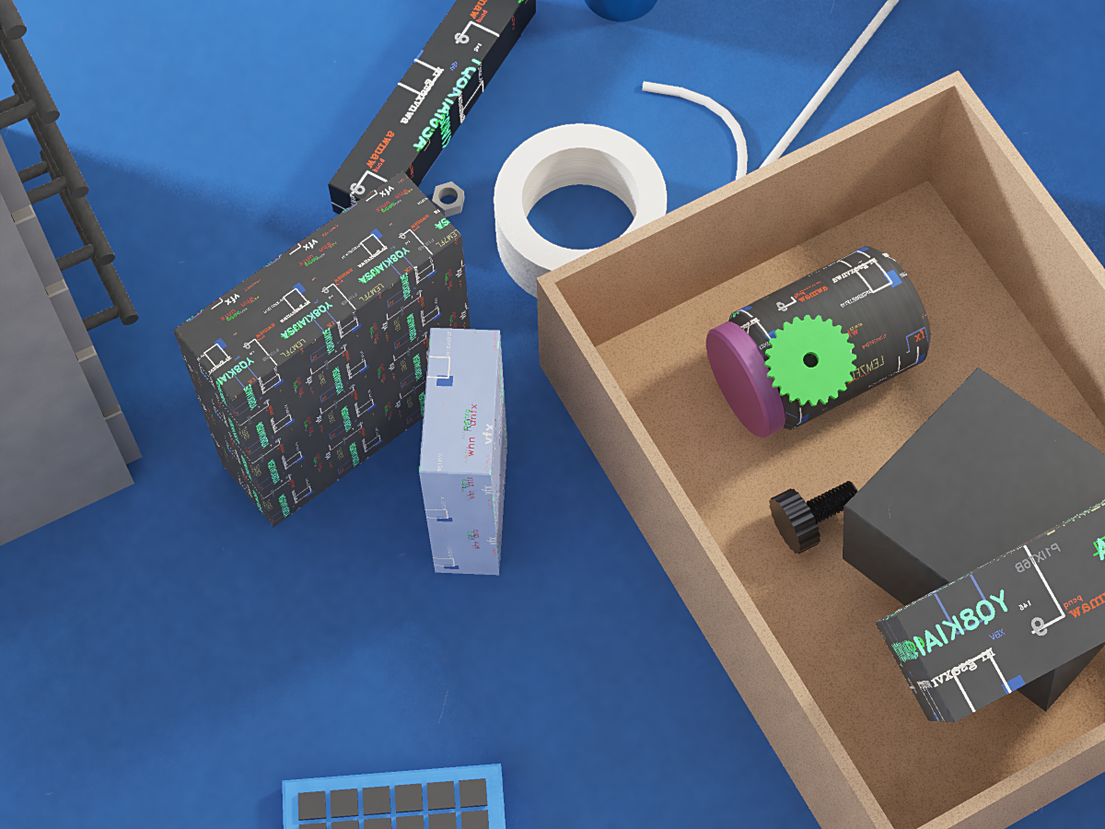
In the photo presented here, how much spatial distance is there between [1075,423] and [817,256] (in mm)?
200

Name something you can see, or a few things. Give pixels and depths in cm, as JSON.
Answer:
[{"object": "gear", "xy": [806, 377], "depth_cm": 137.0}]

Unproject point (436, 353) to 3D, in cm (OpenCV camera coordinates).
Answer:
(-6.6, -3.5, 129.5)

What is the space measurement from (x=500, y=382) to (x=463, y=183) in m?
0.240

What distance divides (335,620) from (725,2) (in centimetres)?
51.9

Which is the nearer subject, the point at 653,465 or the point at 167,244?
the point at 653,465

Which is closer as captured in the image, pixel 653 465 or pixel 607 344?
pixel 653 465

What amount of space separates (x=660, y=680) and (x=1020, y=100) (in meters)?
0.482

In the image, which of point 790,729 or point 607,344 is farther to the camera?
point 607,344

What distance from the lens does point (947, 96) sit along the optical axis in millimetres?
1423

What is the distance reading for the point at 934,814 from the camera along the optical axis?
1.344 meters

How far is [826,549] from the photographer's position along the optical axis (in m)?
1.413

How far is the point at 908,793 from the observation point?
4.428 feet

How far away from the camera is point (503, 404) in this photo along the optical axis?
1.374 metres

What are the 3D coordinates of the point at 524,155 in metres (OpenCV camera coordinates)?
(-0.018, -0.169, 1.479)

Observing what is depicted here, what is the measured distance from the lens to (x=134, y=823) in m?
1.349

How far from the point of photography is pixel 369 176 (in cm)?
148.5

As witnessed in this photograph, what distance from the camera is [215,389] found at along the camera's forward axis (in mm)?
1274
